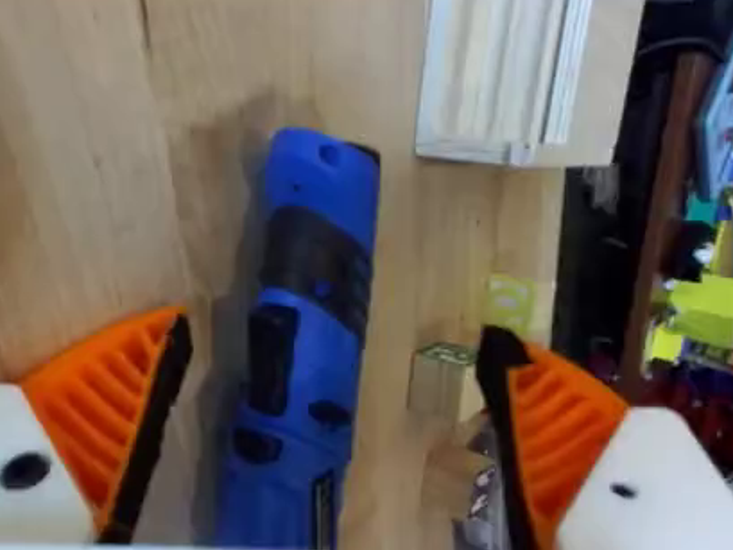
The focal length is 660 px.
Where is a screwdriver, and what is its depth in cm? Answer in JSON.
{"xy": [300, 350], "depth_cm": 20.3}
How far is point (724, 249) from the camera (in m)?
1.32
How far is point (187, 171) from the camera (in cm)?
19.4
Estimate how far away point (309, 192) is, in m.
0.20
